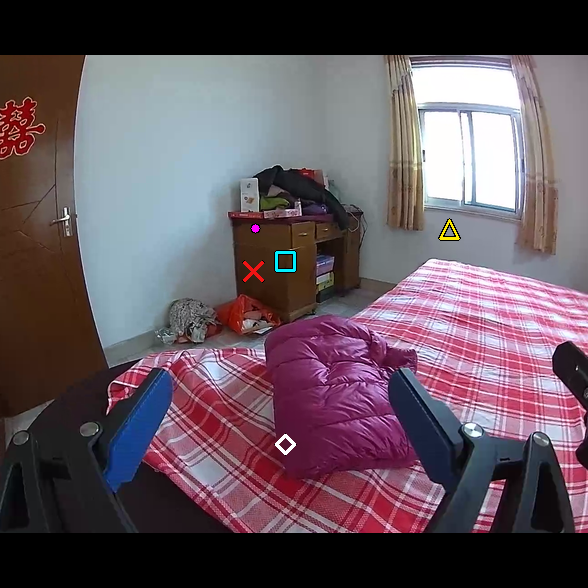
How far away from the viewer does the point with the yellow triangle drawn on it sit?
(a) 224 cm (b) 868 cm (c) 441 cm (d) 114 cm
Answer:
(a)
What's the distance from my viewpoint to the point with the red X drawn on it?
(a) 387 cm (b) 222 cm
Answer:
(b)
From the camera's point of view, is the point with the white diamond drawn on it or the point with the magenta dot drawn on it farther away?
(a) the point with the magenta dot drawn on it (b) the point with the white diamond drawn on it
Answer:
(a)
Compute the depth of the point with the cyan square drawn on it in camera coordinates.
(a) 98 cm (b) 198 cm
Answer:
(b)
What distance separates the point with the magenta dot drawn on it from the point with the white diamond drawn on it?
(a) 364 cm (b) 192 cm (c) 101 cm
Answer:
(b)
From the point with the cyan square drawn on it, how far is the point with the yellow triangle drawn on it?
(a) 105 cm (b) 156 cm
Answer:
(b)
